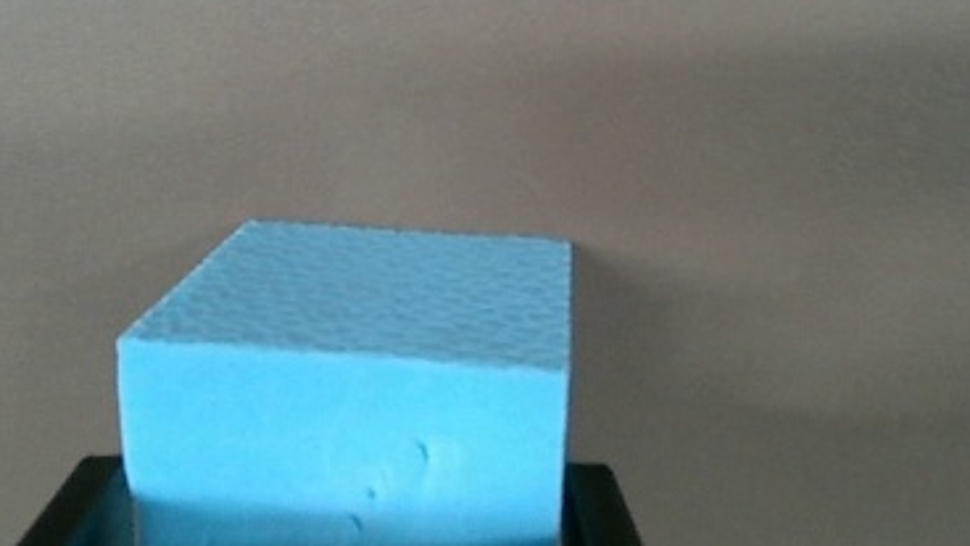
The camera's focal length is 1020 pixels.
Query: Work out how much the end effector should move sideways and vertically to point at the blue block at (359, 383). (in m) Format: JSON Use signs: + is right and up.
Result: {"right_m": 0.003, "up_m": 0.031}
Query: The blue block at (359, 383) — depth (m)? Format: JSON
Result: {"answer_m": 0.132}
